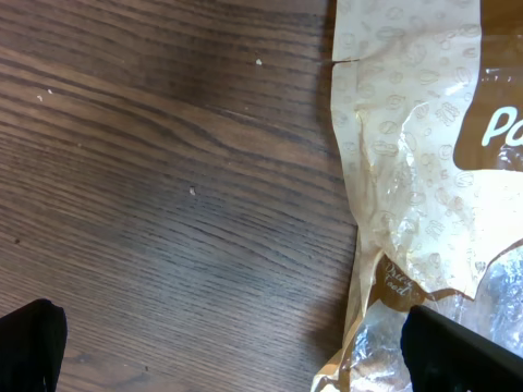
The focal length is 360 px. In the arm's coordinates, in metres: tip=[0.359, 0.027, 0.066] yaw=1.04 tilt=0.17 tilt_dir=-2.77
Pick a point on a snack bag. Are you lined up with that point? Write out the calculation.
Snack bag: at (454, 99)
Going straight down, the gripper lands at: (250, 215)
Gap right in the picture: about 0.067 m
Gap up in the picture: about 0.056 m
Picture right, in the arm's axes = (cos(yaw), sin(yaw)) = (cos(1.04), sin(1.04)) = (0.506, 0.862)
Picture up, in the arm's axes = (-sin(yaw), cos(yaw)) = (-0.862, 0.506)
Move = gap right * picture right + gap up * picture up = 0.067 * (0.506, 0.862) + 0.056 * (-0.862, 0.506) = (-0.014, 0.086) m
Target = tip + move = (0.359, 0.027) + (-0.014, 0.086) = (0.345, 0.113) m
Length of the move = sqrt((-0.014)^2 + 0.086^2) = 0.087 m
Lined up (within 0.02 m)? 0.087 >= 0.02, so no
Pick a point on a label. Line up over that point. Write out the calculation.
Label: at (518, 135)
Going straight down, the gripper lands at: (250, 215)
Gap right in the picture: about 0.089 m
Gap up in the picture: about 0.045 m
Picture right, in the arm's axes = (cos(yaw), sin(yaw)) = (cos(1.04), sin(1.04)) = (0.506, 0.862)
Picture up, in the arm's axes = (-sin(yaw), cos(yaw)) = (-0.862, 0.506)
Move = gap right * picture right + gap up * picture up = 0.089 * (0.506, 0.862) + 0.045 * (-0.862, 0.506) = (0.006, 0.099) m
Target = tip + move = (0.359, 0.027) + (0.006, 0.099) = (0.365, 0.126) m
Length of the move = sqrt(0.006^2 + 0.099^2) = 0.099 m
Already lined up (within 0.02 m)? 0.099 >= 0.02, so no
